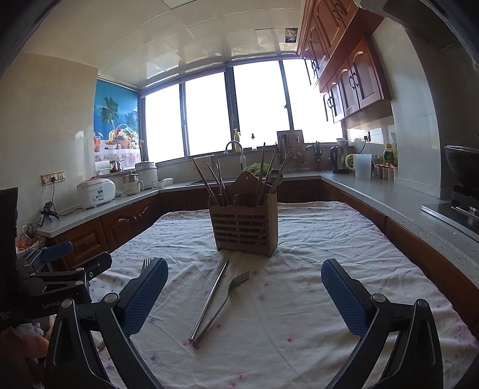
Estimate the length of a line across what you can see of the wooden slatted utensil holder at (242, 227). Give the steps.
Physical span: about 18.8 cm
Edges: (242, 172), (243, 251)
Span in pixels = sqrt((243 - 242)^2 + (251 - 172)^2) = 79 px
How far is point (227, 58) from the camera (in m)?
1.758
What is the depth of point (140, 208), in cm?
134.4
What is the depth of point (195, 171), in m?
2.060
